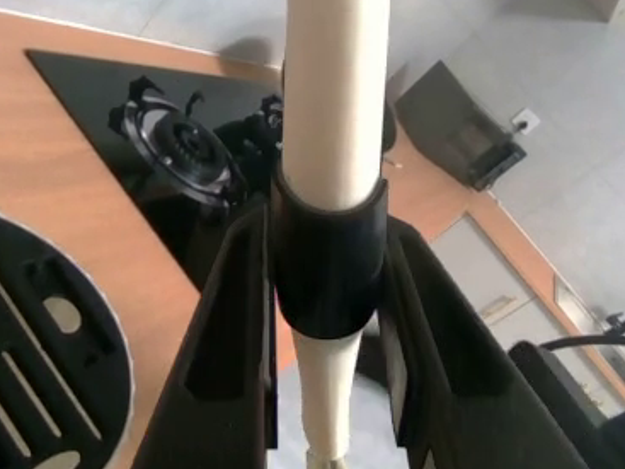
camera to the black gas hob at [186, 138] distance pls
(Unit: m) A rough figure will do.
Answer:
around 0.7 m
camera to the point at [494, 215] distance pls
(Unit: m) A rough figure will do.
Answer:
around 1.9 m
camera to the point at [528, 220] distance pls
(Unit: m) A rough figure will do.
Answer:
around 2.0 m
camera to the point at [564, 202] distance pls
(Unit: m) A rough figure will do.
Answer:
around 1.9 m
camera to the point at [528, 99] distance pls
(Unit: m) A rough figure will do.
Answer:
around 1.9 m
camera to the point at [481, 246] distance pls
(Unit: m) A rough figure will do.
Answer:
around 1.8 m
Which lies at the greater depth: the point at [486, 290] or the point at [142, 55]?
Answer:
the point at [486, 290]
